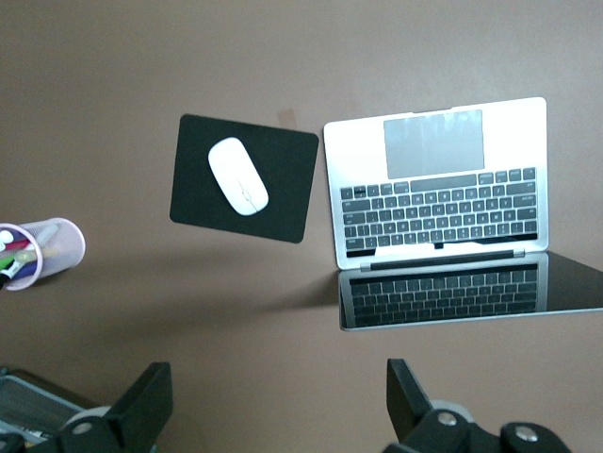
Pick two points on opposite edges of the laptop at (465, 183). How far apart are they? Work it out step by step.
True size: about 30.1 cm
Edge pixels: (330, 197), (547, 175)
Size in the image = sqrt((547 - 330)^2 + (197 - 175)^2) = 218 px
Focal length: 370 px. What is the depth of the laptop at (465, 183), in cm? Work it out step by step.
Distance from the camera = focal length * true size / size in the image = 370 * 30.1 / 218 = 51.1 cm
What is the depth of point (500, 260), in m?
0.514
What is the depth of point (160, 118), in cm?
53.4
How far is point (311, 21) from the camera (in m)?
0.500
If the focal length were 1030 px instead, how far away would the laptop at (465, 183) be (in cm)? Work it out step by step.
Distance from the camera = focal length * true size / size in the image = 1030 * 30.1 / 218 = 142.2 cm
